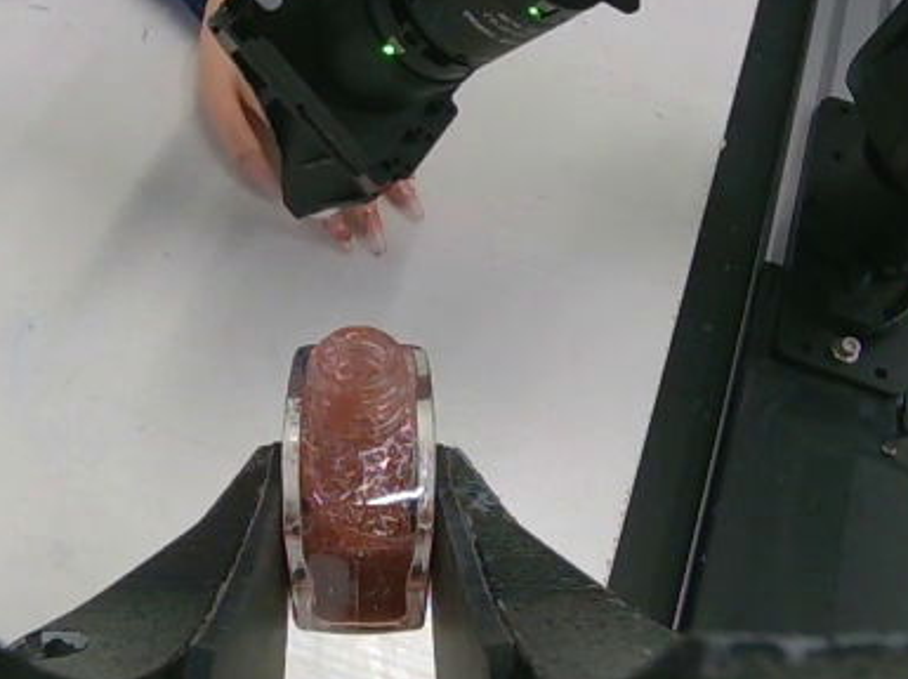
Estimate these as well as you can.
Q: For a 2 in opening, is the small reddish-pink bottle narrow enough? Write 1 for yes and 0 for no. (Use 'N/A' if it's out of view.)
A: 1
